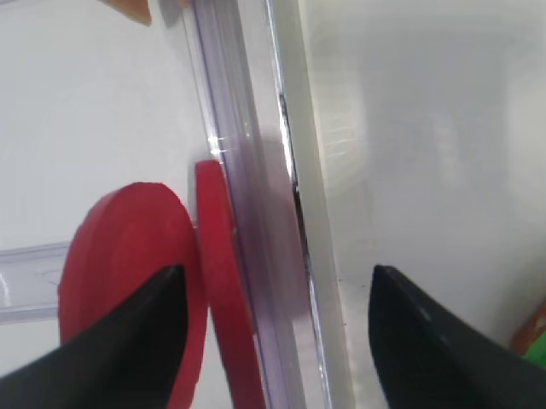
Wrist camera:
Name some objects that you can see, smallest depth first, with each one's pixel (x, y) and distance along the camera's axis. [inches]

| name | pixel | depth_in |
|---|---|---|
| red oval object | [136, 231] | 4.9 |
| clear plastic bin | [95, 101] | 7.0 |

